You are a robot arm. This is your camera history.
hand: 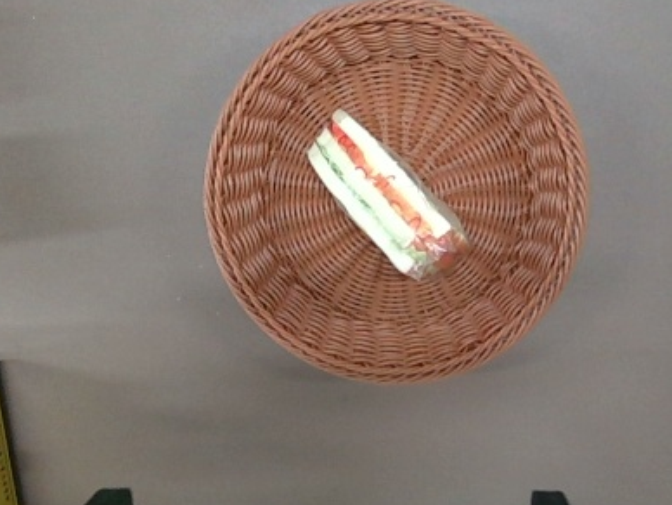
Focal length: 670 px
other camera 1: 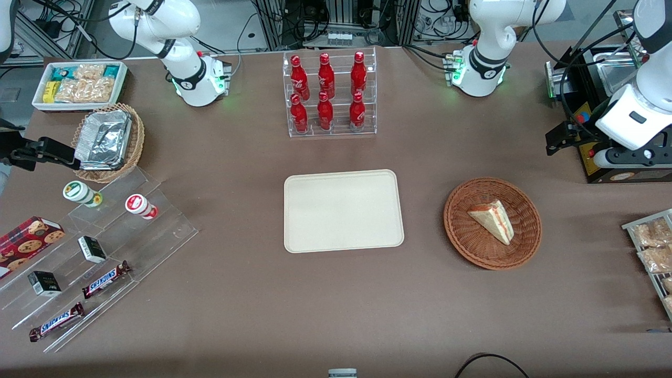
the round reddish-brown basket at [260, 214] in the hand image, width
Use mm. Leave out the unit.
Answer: 291
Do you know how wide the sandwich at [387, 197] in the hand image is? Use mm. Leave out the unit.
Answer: 52
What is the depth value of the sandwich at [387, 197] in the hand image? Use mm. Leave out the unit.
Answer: 467
